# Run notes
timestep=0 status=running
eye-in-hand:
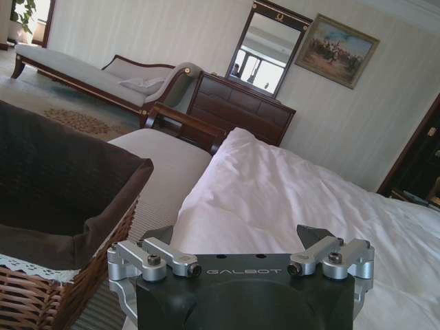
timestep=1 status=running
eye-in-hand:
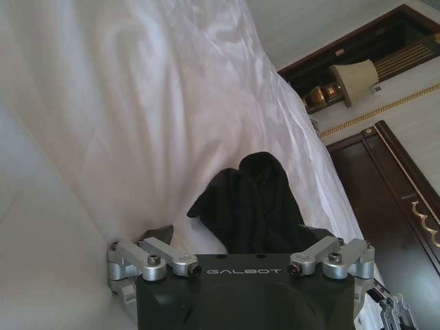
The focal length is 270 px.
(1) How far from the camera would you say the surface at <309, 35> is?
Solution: 11.3 ft.
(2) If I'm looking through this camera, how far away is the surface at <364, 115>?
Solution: 8.2 ft.
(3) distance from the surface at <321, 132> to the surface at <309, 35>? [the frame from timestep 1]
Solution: 5.1 ft.
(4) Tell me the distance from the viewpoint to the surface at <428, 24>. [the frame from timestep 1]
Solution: 9.1 ft.
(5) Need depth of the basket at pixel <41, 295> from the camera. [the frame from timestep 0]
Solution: 1.0 ft.
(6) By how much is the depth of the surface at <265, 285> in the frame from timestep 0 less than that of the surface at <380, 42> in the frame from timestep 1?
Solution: 10.5 ft.
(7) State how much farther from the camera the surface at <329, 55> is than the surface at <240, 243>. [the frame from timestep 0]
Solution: 9.3 ft.
